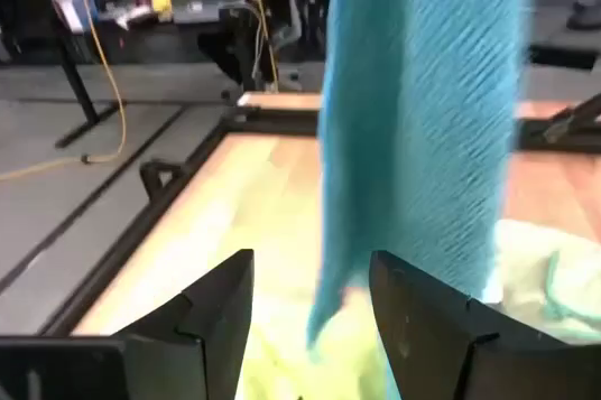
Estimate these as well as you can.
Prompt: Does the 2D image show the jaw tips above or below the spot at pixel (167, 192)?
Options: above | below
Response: below

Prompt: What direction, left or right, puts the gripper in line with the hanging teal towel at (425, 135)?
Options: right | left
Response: right

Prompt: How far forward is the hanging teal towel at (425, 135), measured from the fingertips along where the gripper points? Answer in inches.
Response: 0.4 inches

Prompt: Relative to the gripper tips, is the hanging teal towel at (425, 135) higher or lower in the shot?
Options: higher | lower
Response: higher

